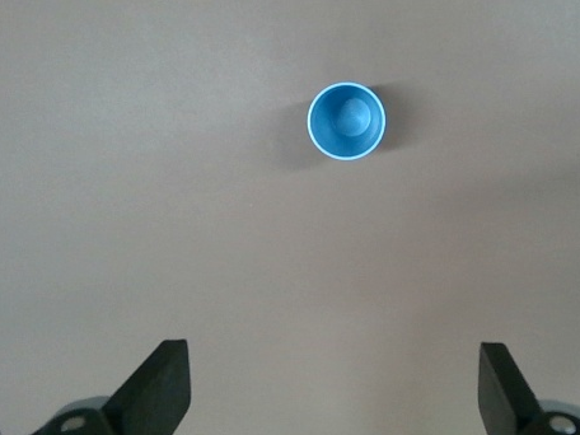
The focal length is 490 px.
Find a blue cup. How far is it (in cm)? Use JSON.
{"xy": [345, 116], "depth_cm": 57.9}
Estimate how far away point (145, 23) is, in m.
0.579
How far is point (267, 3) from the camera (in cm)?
57.3
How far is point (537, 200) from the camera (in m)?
0.615
